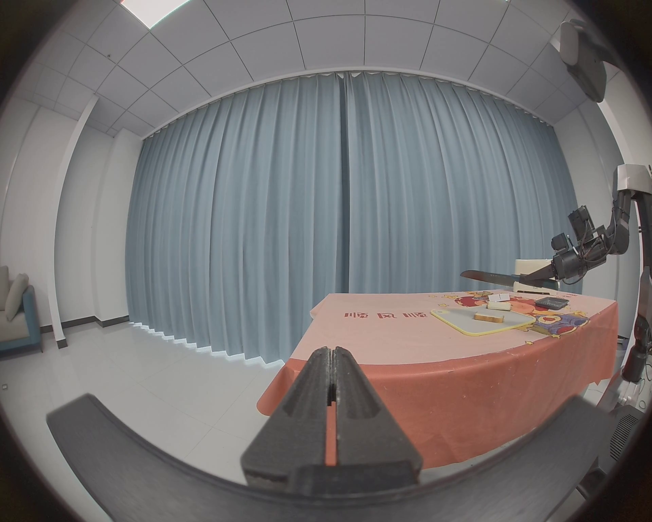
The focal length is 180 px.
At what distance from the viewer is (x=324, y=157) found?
4.226 ft

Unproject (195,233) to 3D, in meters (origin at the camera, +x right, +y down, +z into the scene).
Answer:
(-1.212, -0.237, 1.419)

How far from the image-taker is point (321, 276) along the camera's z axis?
1.282m

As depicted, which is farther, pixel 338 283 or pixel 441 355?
pixel 338 283

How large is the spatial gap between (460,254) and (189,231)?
7.776 ft

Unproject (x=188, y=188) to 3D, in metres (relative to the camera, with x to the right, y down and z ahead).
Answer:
(-1.377, -0.715, 1.436)

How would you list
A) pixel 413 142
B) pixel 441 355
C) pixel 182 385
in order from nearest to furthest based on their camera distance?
pixel 441 355 < pixel 182 385 < pixel 413 142

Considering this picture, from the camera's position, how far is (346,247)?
1.267 m

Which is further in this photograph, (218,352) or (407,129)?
(218,352)

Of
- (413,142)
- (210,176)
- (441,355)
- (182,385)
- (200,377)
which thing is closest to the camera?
(441,355)

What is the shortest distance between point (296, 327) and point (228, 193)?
1.283 meters

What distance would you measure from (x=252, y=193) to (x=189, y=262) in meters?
0.890

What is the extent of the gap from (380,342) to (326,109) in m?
1.803

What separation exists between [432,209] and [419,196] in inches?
5.59

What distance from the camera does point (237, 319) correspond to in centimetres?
140.0

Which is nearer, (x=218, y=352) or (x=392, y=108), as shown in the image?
(x=392, y=108)

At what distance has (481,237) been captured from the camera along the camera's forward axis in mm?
1140

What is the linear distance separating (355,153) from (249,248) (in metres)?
1.130

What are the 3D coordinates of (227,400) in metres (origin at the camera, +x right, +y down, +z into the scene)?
(-0.637, 0.920, 0.865)

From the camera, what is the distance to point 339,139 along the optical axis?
126.9 centimetres

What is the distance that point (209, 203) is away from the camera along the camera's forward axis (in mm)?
1406

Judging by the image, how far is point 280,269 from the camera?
4.390 feet

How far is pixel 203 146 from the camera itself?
1.438 metres
